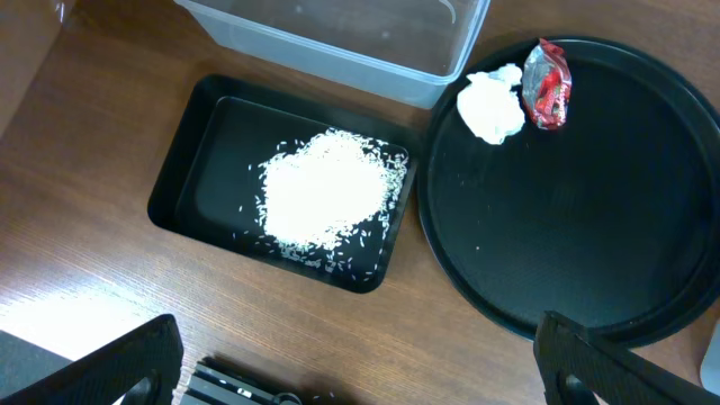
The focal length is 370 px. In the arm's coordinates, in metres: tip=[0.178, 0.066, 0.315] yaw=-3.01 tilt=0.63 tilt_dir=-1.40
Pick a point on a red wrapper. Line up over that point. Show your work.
Red wrapper: at (546, 74)
Going straight down, the gripper lands at: (367, 281)
Offset right in the picture ~ 0.198 m
Offset up in the picture ~ 0.228 m
Picture right, in the arm's axes = (cos(yaw), sin(yaw)) = (cos(-3.01), sin(-3.01)) = (-0.991, -0.131)
Picture up, in the arm's axes = (-sin(yaw), cos(yaw)) = (0.131, -0.991)
Move = offset right * picture right + offset up * picture up = 0.198 * (-0.991, -0.131) + 0.228 * (0.131, -0.991) = (-0.166, -0.252) m
Target = tip + move = (0.178, 0.066) + (-0.166, -0.252) = (0.012, -0.186) m
Length of the move = sqrt((-0.166)**2 + (-0.252)**2) = 0.302 m
Lined up before the move (within 0.02 m)? 0.302 >= 0.02, so no
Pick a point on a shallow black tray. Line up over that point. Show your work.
Shallow black tray: at (243, 117)
Going straight down, the gripper lands at: (367, 281)
Offset right in the picture ~ -0.154 m
Offset up in the picture ~ 0.195 m
Picture right, in the arm's axes = (cos(yaw), sin(yaw)) = (cos(-3.01), sin(-3.01)) = (-0.991, -0.131)
Picture up, in the arm's axes = (-sin(yaw), cos(yaw)) = (0.131, -0.991)
Move = offset right * picture right + offset up * picture up = -0.154 * (-0.991, -0.131) + 0.195 * (0.131, -0.991) = (0.178, -0.173) m
Target = tip + move = (0.178, 0.066) + (0.178, -0.173) = (0.356, -0.107) m
Length of the move = sqrt(0.178**2 + (-0.173)**2) = 0.248 m
Lined up before the move (within 0.02 m)? 0.248 >= 0.02, so no
